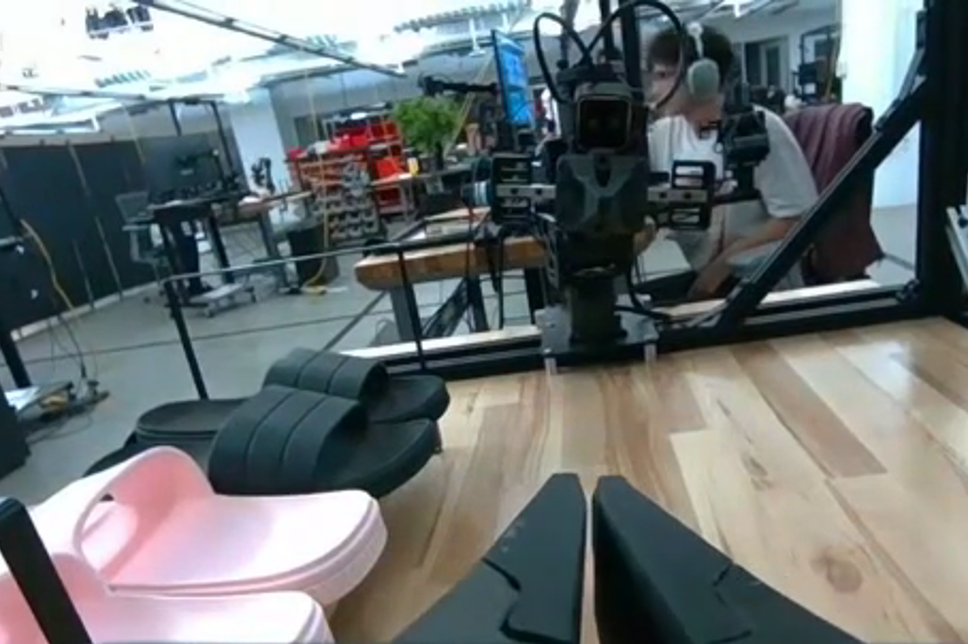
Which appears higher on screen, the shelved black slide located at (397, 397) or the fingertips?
The shelved black slide located at (397, 397).
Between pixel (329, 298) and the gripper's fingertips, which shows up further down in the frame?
The gripper's fingertips.
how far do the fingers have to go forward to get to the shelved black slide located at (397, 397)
40.2 centimeters forward.
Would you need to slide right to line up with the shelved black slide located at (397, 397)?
No
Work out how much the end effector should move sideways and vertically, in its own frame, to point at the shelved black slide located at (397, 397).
11.6 centimeters left; 13.2 centimeters down.
